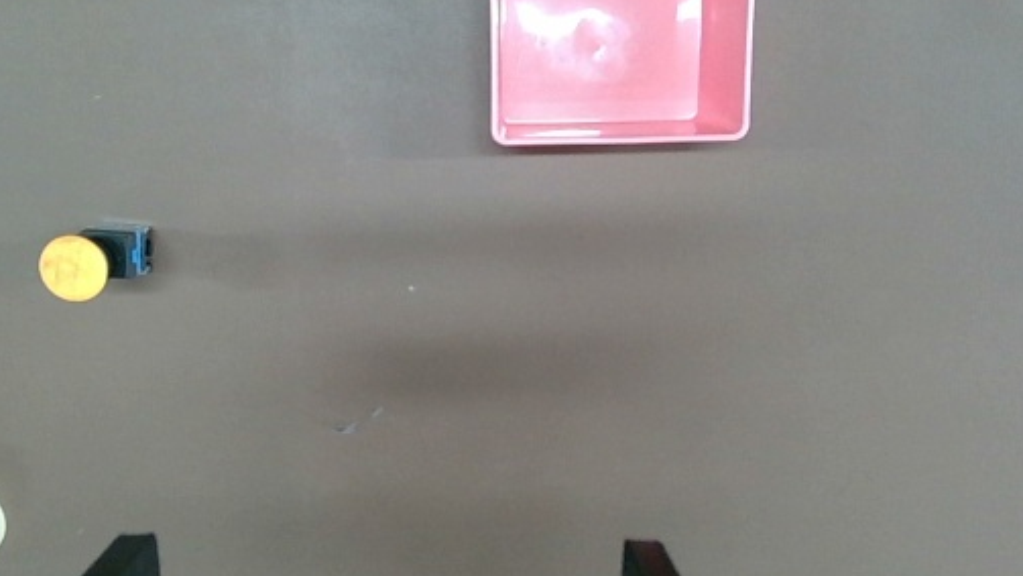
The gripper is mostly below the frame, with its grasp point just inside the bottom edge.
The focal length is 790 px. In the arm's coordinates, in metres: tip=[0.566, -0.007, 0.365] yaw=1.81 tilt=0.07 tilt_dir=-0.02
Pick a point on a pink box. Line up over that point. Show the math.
Pink box: at (611, 47)
Spot straight below the gripper: (438, 262)
Gap right in the image ~ 0.111 m
Gap up in the image ~ 0.138 m
Image right, in the arm's axes = (cos(yaw), sin(yaw)) = (cos(1.81), sin(1.81)) = (-0.237, 0.972)
Image up, in the arm's axes = (-sin(yaw), cos(yaw)) = (-0.972, -0.237)
Move = gap right * image right + gap up * image up = 0.111 * (-0.237, 0.972) + 0.138 * (-0.972, -0.237) = (-0.160, 0.075) m
Target = tip + move = (0.566, -0.007) + (-0.160, 0.075) = (0.406, 0.068) m
Distance to move = sqrt((-0.160)**2 + 0.075**2) = 0.177 m
Lined up already (within 0.02 m)? 0.177 >= 0.02, so no
